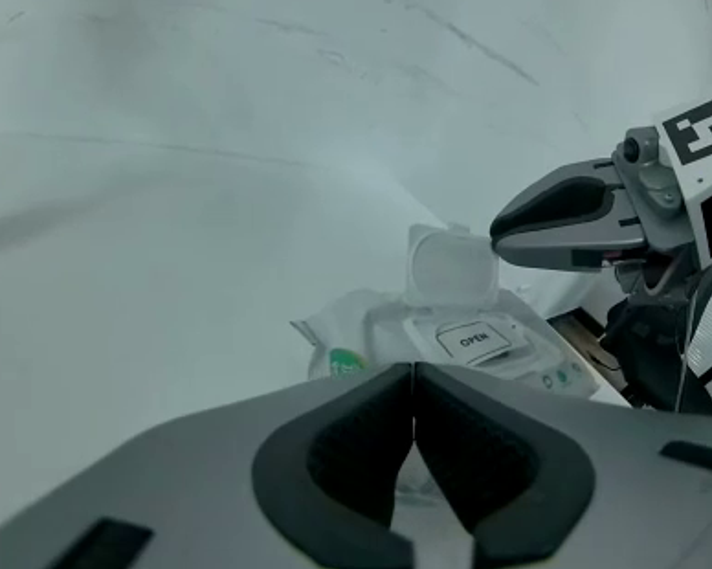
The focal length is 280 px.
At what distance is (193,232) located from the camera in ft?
0.87

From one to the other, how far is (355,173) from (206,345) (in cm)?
43.1

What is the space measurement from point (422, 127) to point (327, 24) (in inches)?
10.52

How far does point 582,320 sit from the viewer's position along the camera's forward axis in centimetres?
202.0

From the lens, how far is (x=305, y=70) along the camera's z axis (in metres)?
0.37

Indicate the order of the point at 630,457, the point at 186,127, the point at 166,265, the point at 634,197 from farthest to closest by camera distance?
the point at 186,127
the point at 166,265
the point at 634,197
the point at 630,457

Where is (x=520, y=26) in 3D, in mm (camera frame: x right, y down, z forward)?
(333, -554, 367)

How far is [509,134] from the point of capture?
0.56m

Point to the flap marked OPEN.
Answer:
(474,340)

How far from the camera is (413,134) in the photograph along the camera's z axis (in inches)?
19.52

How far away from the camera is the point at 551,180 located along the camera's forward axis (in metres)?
0.18

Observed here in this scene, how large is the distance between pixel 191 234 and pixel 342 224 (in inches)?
6.84

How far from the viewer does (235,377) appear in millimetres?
174

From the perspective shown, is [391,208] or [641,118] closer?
[391,208]

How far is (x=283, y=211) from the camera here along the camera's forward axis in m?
0.34

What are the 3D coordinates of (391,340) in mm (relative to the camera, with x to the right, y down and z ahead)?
(20, 33, 162)

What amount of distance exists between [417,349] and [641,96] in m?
1.41

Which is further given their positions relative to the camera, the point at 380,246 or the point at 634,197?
the point at 380,246
